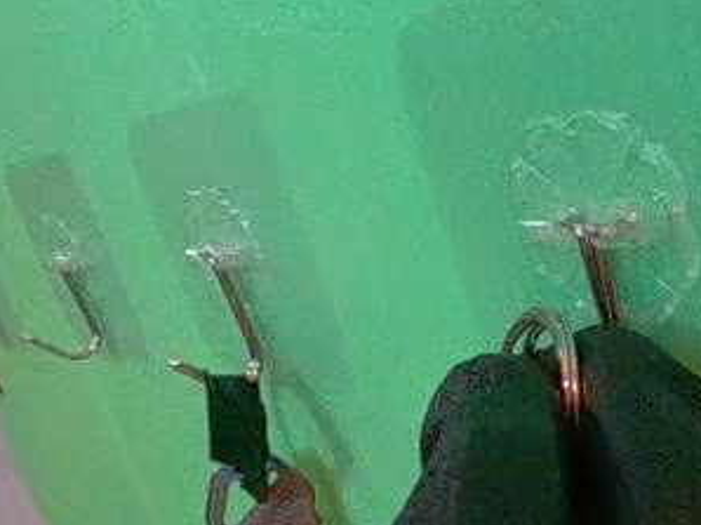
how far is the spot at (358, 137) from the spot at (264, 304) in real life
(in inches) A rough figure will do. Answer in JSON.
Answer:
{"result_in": 2}
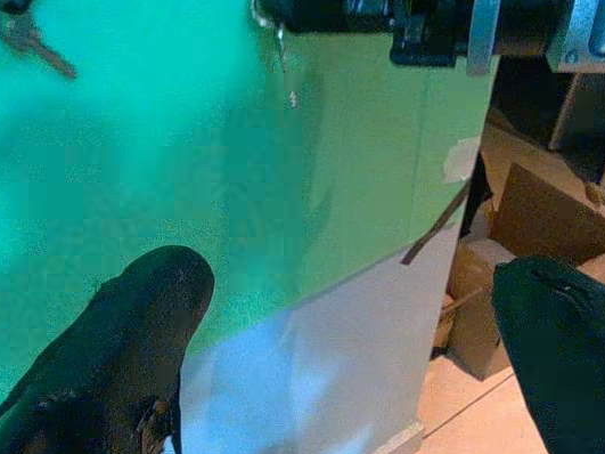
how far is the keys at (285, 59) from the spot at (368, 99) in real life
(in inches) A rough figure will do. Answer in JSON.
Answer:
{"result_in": 3}
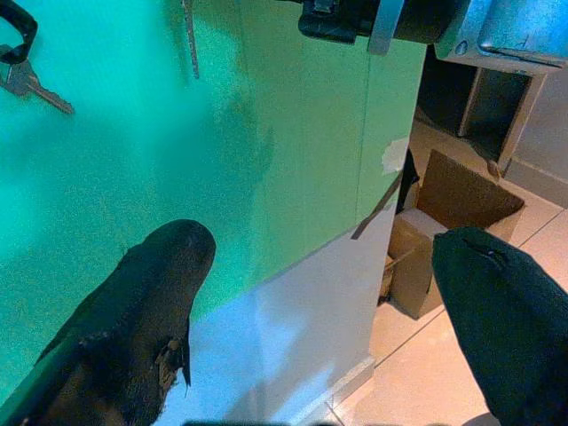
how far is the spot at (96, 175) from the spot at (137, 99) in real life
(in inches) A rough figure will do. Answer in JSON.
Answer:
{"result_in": 2}
